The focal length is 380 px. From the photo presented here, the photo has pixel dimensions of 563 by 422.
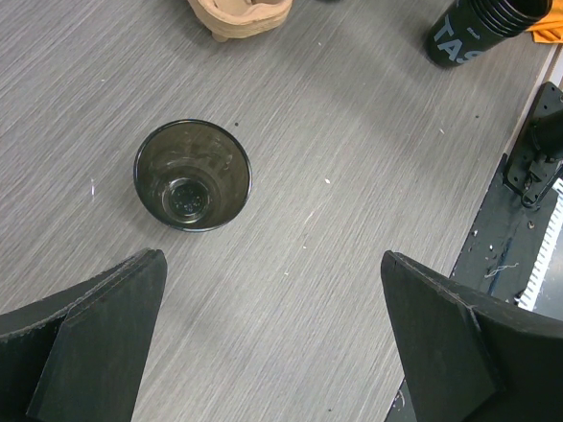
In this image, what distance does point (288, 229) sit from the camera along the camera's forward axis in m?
0.400

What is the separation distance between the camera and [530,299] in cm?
48.2

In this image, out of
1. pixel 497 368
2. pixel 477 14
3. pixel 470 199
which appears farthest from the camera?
pixel 470 199

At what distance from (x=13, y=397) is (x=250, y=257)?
319 mm

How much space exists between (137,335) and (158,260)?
0.030 metres

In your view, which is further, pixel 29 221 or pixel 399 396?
pixel 399 396

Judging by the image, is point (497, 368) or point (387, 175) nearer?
point (497, 368)

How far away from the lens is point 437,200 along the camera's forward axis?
1.540 feet

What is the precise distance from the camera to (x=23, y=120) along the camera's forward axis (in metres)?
0.341

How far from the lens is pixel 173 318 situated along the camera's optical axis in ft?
1.142

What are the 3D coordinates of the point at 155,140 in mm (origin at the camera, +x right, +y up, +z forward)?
(-96, 54, 287)

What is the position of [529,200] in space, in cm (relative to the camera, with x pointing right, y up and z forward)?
(33.8, 1.4, 50.8)

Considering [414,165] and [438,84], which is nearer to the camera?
[414,165]

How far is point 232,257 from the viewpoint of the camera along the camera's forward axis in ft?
1.235

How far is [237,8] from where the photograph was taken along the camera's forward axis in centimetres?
40.7

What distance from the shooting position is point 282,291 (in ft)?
1.265

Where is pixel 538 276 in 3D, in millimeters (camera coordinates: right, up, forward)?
(341, -87, 495)

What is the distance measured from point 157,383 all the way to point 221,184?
0.622 ft

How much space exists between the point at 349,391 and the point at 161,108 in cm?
34.9

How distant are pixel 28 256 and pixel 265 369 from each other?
9.34 inches

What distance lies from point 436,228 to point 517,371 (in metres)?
0.421

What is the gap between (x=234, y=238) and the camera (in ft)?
1.250

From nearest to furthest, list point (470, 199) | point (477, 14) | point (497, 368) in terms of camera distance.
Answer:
point (497, 368) < point (477, 14) < point (470, 199)
